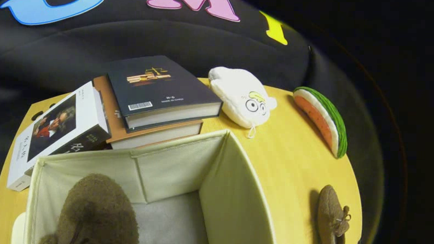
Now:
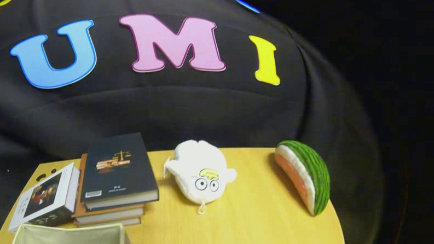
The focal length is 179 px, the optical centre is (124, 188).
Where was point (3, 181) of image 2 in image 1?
out of view
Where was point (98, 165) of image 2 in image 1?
[129, 79]
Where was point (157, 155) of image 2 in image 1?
hidden
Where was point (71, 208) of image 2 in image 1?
[106, 129]
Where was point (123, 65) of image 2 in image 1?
[136, 2]
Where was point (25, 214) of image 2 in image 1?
[30, 156]
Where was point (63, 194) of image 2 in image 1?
[90, 112]
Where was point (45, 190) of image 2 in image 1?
[54, 118]
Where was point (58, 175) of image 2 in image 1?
[71, 98]
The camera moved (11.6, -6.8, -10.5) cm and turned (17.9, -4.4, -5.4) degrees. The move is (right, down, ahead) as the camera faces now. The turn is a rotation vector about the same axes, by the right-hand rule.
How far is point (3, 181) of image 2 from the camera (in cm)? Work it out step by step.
Same point in image 1: out of view, so can't triangulate
Depth by eye ~ 77.7 cm
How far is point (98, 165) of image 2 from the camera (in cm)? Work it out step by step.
Same point in image 1: (129, 79)
Lens distortion: too large to triangulate
Depth by eye ~ 44.1 cm
